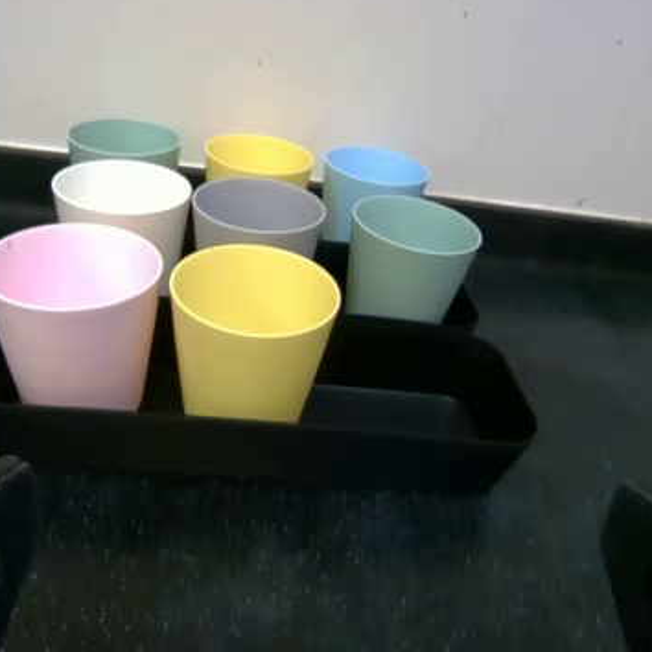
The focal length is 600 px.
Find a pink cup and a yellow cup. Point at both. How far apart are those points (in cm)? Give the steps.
Pink cup: at (67, 273), depth ≈ 29.1 cm
Yellow cup: at (255, 295), depth ≈ 31.0 cm
Gap in the image plane ≈ 9.1 cm
Depth gap = 31.0 - 29.1 = 1.9 cm
Straight-line distance = √(gap in the image plane² + depth gap²) = √(9.1² + 1.9²) = 9.3 cm
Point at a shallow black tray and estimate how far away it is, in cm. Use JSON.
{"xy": [419, 419], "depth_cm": 34.2}
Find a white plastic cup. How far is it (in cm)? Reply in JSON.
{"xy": [128, 194], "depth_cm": 37.0}
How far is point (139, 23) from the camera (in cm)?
45.1
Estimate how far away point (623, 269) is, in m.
0.559
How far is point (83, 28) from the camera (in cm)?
45.2
